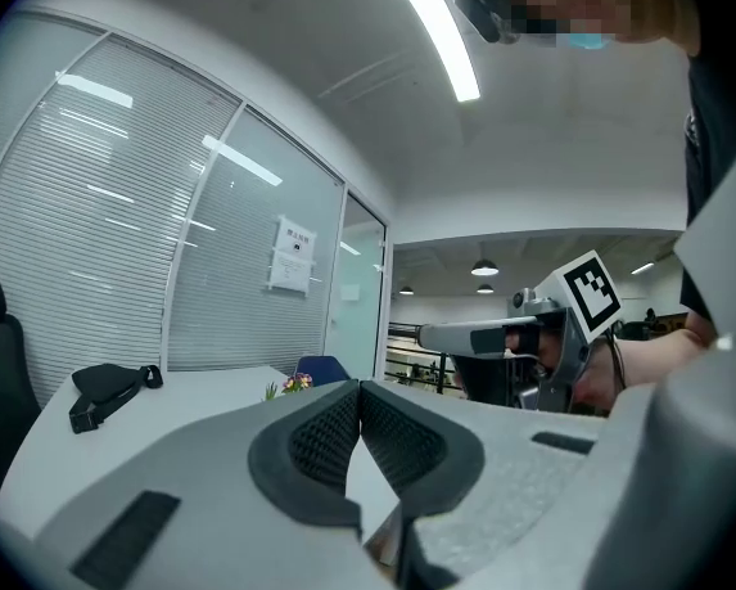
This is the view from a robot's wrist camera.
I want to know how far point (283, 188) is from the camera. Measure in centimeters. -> It's 112.8 cm away.
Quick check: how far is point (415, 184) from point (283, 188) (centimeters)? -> Around 207.0 cm, point to point.
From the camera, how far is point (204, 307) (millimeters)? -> It's 780 mm away.
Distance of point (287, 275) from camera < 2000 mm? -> yes
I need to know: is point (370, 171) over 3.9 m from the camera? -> no
